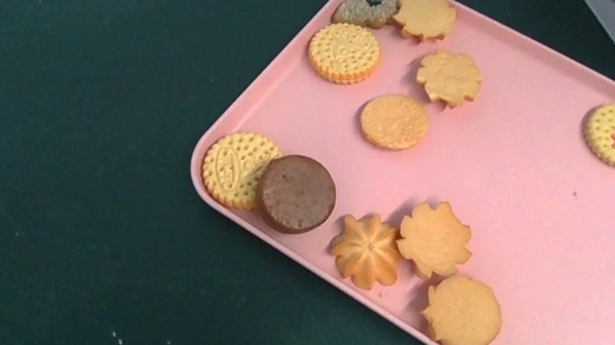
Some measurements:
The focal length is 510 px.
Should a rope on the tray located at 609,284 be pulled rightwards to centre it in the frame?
no
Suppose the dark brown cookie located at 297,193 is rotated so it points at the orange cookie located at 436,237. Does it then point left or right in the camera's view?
right
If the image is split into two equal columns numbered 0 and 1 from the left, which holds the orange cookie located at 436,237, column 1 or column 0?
column 1
